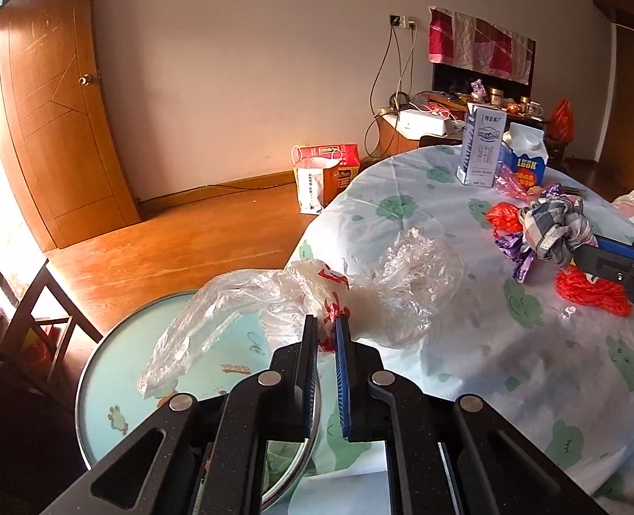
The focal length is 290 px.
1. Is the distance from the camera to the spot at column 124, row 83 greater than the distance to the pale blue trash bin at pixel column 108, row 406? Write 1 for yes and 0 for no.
1
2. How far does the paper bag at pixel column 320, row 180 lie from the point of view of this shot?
About 4.5 feet.
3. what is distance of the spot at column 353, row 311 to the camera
About 0.4 feet.
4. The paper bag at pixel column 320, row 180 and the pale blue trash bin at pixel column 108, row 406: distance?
About 4.2 feet.
